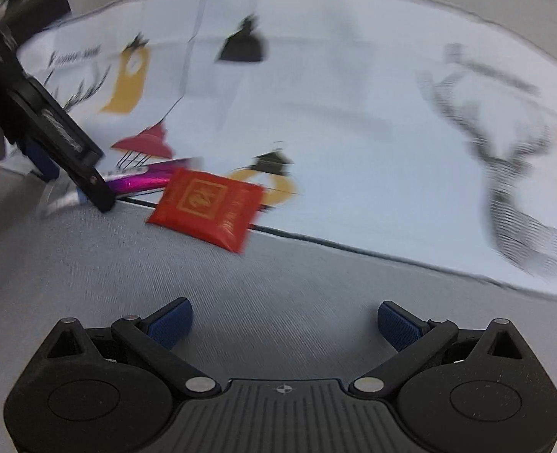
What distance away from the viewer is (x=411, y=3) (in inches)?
8.94

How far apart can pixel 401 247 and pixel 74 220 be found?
266mm

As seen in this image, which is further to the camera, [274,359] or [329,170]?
[329,170]

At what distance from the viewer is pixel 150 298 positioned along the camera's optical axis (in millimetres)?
156

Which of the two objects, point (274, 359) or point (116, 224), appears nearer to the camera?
point (274, 359)

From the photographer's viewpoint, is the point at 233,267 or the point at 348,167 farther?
the point at 348,167

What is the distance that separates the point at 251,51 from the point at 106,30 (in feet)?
0.842

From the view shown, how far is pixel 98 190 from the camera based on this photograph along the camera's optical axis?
0.665ft

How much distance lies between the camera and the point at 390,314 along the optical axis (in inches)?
4.60

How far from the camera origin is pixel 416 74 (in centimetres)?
24.1

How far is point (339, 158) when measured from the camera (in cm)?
25.1

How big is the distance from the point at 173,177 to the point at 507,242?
301mm

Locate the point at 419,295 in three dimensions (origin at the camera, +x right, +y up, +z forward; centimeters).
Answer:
(9.3, -4.5, 16.8)

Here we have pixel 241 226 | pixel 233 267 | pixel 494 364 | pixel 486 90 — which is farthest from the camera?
pixel 486 90

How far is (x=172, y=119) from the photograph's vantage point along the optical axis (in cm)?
29.5

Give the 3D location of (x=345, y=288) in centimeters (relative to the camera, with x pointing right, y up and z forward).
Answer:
(4.1, -3.8, 17.1)

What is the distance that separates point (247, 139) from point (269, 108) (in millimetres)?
41

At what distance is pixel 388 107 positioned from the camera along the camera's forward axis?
0.818 ft

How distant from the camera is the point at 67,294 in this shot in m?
0.150

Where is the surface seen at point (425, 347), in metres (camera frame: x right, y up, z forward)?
(0.042, -0.035, 0.070)

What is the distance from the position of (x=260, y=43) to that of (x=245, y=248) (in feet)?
0.765

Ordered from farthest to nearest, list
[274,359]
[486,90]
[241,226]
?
[486,90], [241,226], [274,359]

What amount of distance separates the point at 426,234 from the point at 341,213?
7.1 cm
